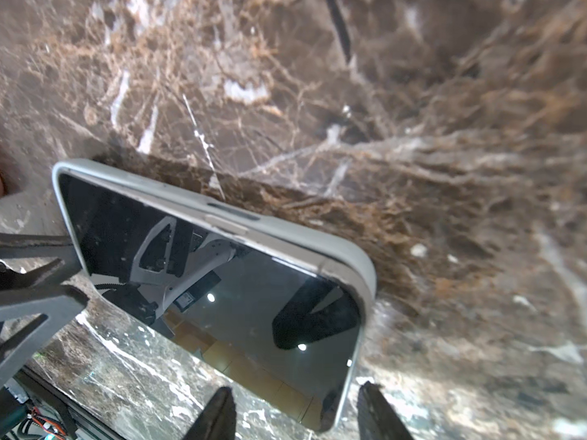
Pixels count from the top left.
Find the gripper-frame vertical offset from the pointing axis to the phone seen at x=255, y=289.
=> Up: 3.1 centimeters.
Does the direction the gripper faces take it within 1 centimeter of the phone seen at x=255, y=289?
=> No.
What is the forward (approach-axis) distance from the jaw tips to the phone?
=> 1.8 centimeters.
